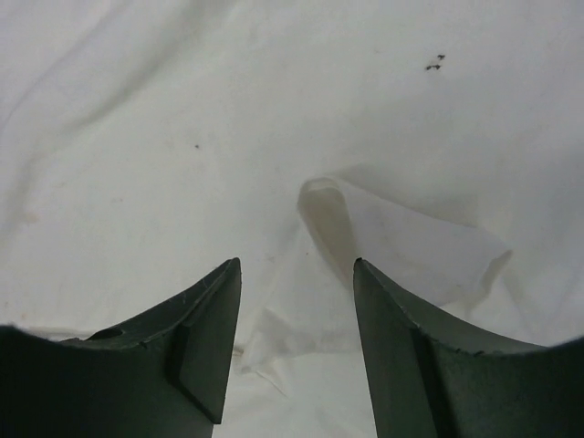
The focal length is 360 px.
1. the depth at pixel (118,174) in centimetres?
23.5 centimeters
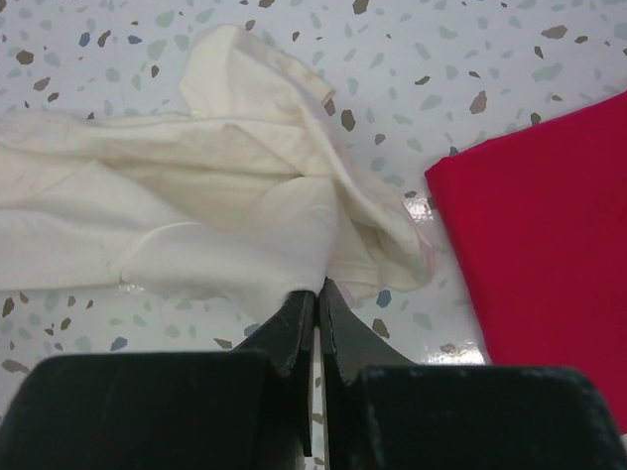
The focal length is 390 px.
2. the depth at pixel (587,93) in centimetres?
32.7 centimeters
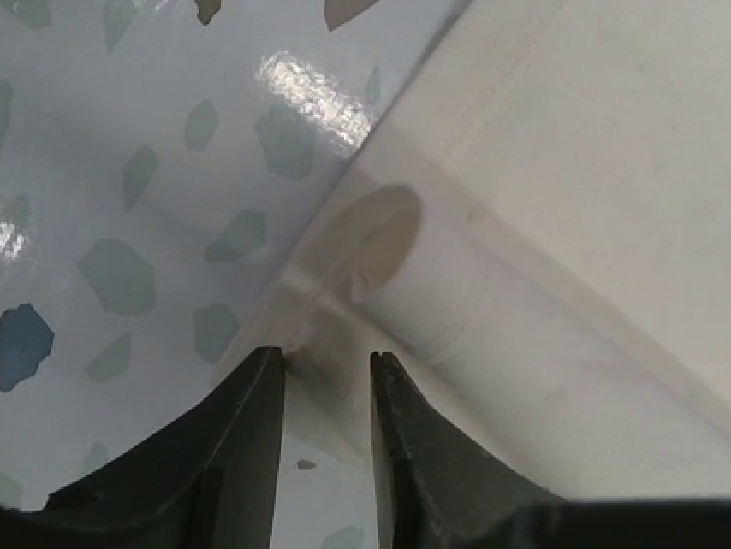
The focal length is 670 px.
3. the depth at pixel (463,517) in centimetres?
6.6 centimeters
